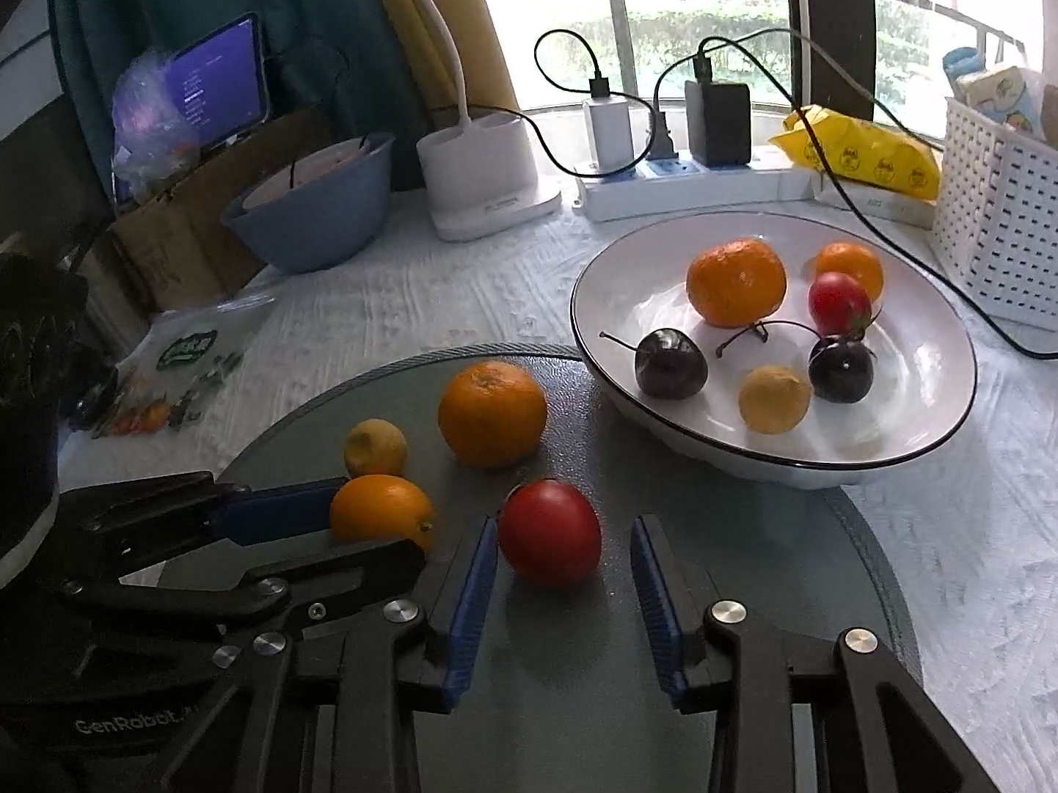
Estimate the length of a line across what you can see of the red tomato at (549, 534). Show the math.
Physical size: about 3.2 cm
Opposite edges: (538, 479), (560, 587)
Size in the image = sqrt((560 - 538)^2 + (587 - 479)^2) = 110 px
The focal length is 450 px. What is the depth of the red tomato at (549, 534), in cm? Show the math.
Depth = focal length * physical size / size in the image = 450 * 3.2 / 110 = 13.1 cm
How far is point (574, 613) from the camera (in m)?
0.126
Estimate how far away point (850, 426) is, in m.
0.144
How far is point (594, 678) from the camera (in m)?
0.111
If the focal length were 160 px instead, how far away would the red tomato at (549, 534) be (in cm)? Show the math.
Depth = focal length * physical size / size in the image = 160 * 3.2 / 110 = 4.7 cm
